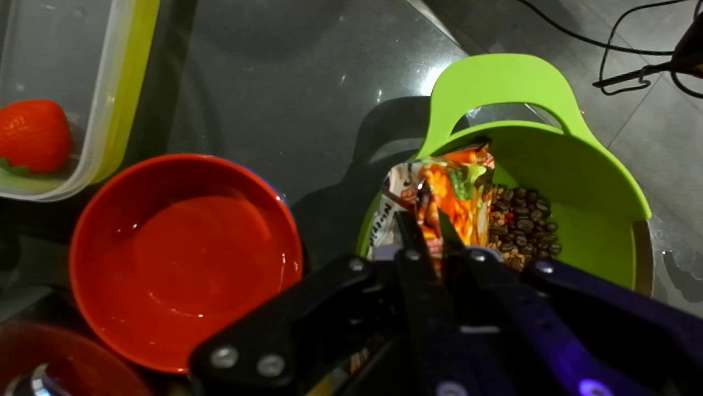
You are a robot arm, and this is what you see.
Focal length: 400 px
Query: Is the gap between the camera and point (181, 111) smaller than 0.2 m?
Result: no
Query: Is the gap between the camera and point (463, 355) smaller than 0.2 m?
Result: yes
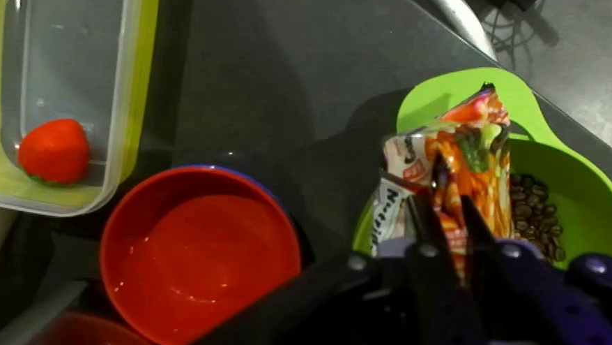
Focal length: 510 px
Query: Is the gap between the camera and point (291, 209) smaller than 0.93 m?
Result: yes
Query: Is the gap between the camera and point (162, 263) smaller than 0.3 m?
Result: no
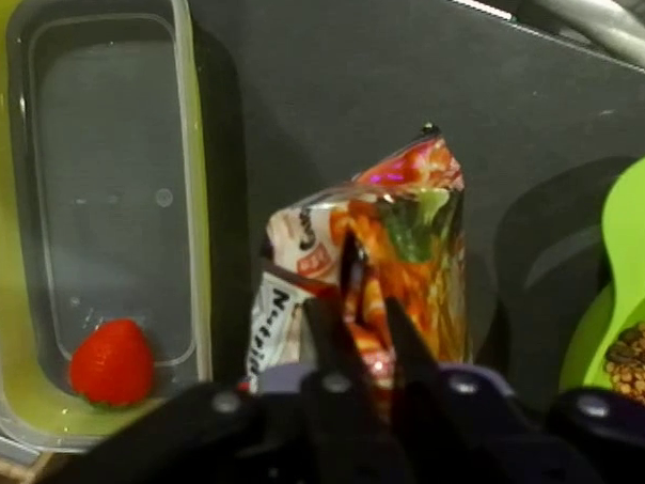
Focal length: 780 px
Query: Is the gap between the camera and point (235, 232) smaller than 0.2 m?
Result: no
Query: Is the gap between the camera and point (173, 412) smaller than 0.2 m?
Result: yes
